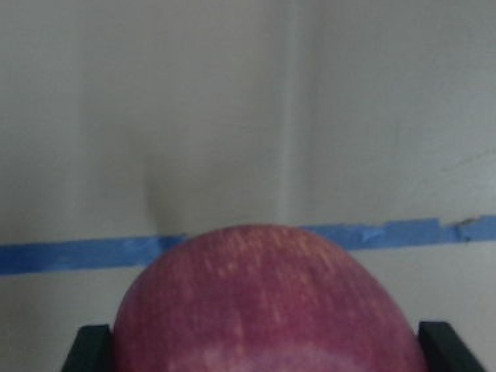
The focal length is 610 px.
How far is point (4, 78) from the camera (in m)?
0.183
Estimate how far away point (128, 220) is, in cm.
19.8
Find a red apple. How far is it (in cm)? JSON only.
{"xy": [255, 335], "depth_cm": 14.0}
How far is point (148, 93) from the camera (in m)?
0.192
